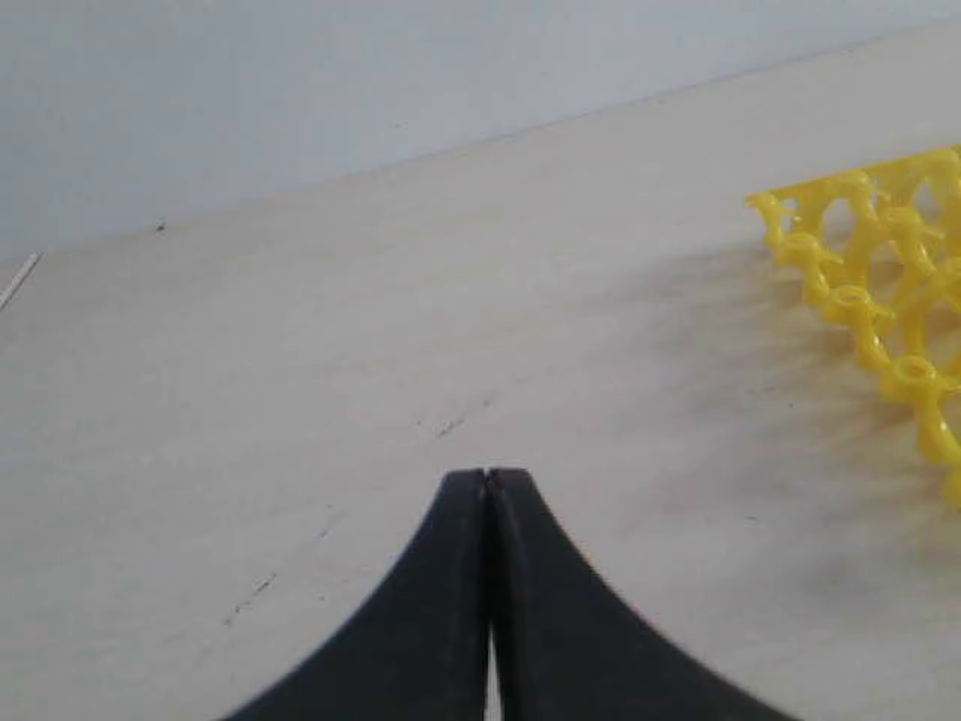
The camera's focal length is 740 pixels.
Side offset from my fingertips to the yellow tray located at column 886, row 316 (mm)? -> right: 180
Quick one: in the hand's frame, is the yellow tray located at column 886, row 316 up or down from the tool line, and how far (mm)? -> down: 40
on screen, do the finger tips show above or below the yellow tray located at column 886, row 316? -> below
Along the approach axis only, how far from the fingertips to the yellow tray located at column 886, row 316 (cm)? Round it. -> 21
